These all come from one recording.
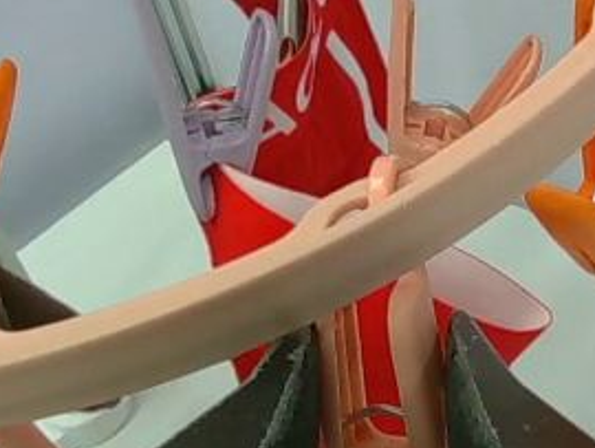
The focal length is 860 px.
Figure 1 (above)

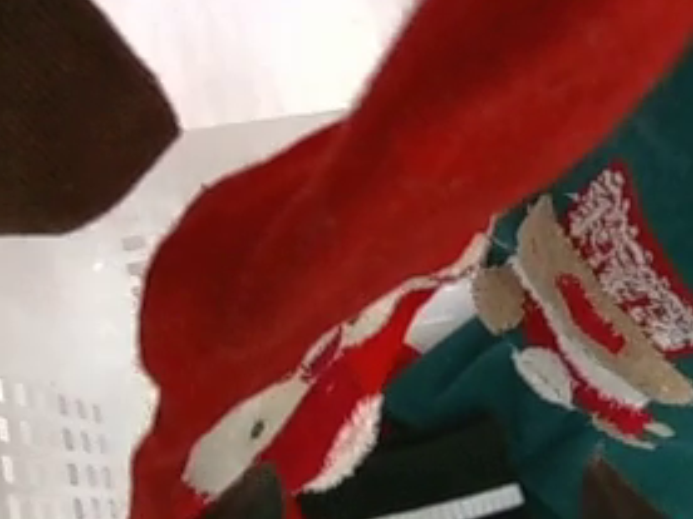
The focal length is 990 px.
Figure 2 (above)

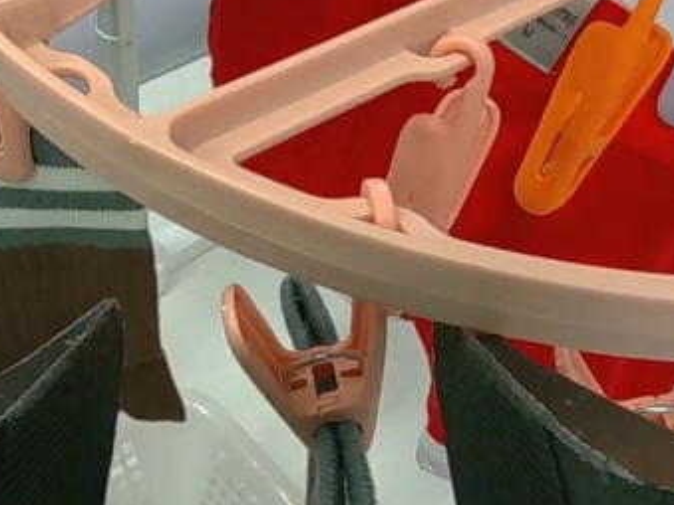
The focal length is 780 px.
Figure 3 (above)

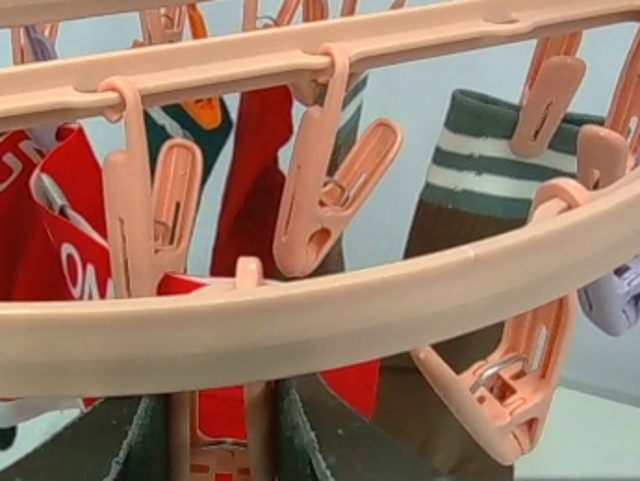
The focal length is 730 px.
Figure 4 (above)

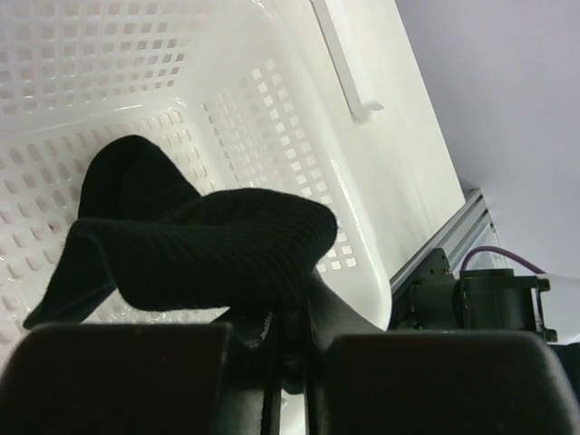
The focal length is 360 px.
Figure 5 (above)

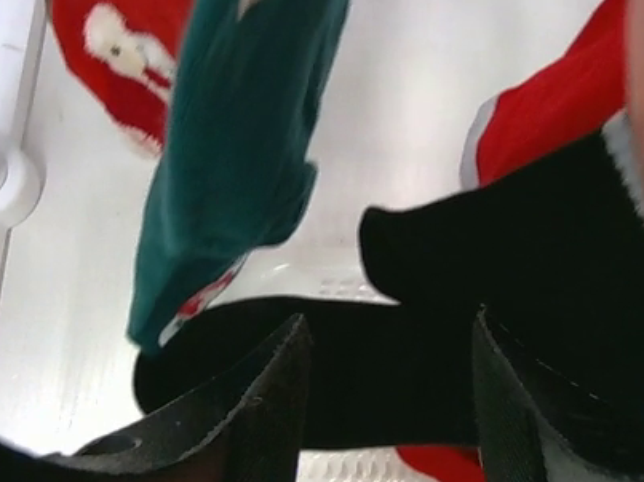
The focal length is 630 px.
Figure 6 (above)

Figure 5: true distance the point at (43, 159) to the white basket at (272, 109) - 0.155m
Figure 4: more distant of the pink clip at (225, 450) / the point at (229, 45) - the point at (229, 45)
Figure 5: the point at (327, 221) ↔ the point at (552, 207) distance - 0.628m
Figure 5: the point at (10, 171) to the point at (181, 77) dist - 0.130m
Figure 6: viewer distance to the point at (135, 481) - 0.052m
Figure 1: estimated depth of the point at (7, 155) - 0.841m
